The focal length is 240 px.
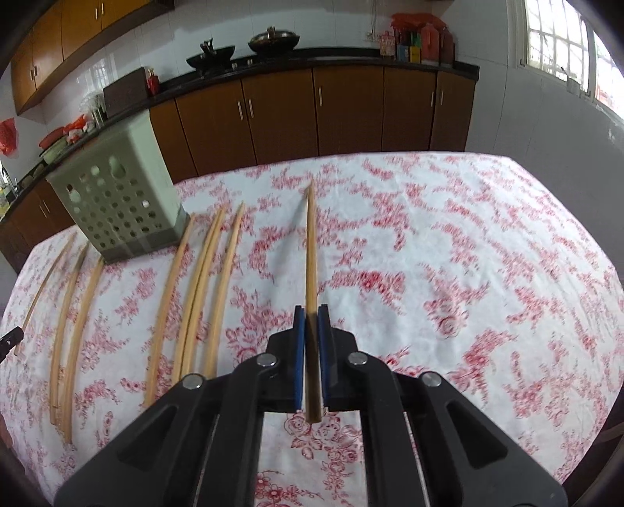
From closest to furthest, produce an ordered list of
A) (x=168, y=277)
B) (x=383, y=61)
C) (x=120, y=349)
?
1. (x=120, y=349)
2. (x=168, y=277)
3. (x=383, y=61)

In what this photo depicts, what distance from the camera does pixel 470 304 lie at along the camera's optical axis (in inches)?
6.45

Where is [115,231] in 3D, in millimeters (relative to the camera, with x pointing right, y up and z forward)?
(-218, 26, 201)

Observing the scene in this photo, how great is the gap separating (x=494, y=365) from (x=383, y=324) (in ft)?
0.321

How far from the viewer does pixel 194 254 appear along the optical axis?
0.738ft

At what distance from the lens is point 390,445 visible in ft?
0.138

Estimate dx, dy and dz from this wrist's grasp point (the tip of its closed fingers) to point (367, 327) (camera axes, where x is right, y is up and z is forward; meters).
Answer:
(0.039, -0.015, 0.033)

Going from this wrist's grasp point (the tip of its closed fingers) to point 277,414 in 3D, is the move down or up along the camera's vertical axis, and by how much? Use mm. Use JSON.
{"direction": "down", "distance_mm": 63}

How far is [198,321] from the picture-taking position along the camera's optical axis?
0.170 meters

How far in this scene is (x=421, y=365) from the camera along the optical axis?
137 mm

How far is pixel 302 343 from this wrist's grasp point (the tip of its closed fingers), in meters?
0.036

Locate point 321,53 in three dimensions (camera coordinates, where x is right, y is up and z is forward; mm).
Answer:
(77, 1476, 1298)

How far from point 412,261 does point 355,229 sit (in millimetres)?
66

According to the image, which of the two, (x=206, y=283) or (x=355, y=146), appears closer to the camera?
(x=206, y=283)

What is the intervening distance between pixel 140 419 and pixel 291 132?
1414mm

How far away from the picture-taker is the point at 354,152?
1.405 meters

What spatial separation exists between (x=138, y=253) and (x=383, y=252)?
0.886 ft

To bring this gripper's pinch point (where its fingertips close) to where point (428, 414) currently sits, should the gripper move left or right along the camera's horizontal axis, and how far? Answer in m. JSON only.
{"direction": "right", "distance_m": 0.034}

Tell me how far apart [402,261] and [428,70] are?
152.9 centimetres

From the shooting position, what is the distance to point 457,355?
13.7cm

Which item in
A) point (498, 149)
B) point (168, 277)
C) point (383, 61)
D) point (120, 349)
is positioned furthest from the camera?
point (498, 149)

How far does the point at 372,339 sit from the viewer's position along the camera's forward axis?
0.155 metres

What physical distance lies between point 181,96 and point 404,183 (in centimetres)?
127.6

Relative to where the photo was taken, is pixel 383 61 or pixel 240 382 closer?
pixel 240 382

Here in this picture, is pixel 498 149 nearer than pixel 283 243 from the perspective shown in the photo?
No

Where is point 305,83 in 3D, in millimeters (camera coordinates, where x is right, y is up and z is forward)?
(-29, 907, 1039)

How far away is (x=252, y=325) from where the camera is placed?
0.169m
